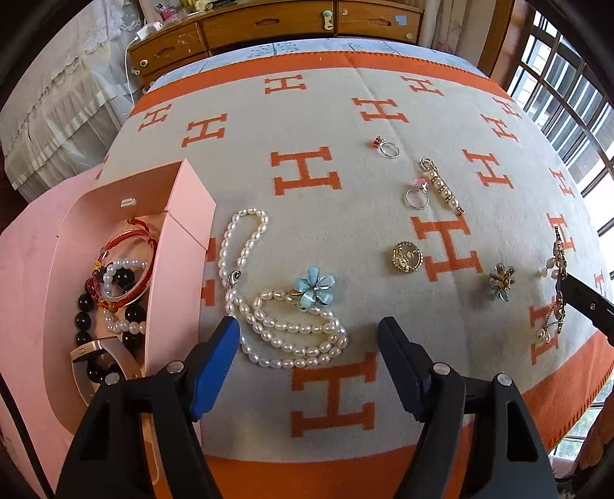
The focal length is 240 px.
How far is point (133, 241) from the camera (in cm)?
14.8
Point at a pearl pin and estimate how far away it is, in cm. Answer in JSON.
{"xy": [441, 184], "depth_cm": 14.6}
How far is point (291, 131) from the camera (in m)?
0.180
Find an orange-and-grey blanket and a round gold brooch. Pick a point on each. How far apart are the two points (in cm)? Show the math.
Orange-and-grey blanket: pixel (345, 230), depth ≈ 14.3 cm
Round gold brooch: pixel (405, 258), depth ≈ 13.1 cm
Offset across the image ≈ 3.9 cm
Depth offset = 14.3 - 13.1 = 1.2 cm
Distance = √(offset across the image² + depth offset²) = √(3.9² + 1.2²) = 4.1 cm
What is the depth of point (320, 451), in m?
0.098
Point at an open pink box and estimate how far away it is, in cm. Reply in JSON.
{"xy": [184, 214], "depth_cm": 11.5}
